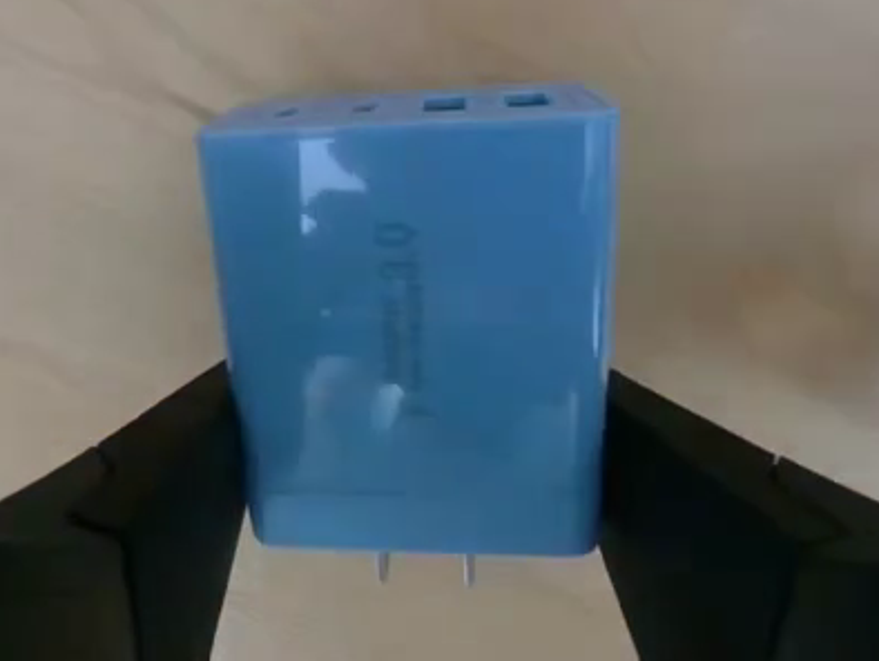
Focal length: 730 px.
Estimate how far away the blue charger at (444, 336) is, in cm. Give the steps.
True span ≈ 4.5 cm
Edges: (226, 349), (609, 327)
Span in pixels = √((609 - 226)² + (349 - 327)²) = 384 px
Depth = focal length · true span / span in pixels = 730 · 4.5 / 384 = 8.6 cm
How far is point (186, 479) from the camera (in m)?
0.07
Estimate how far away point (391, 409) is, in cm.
8.7
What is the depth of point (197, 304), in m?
0.12
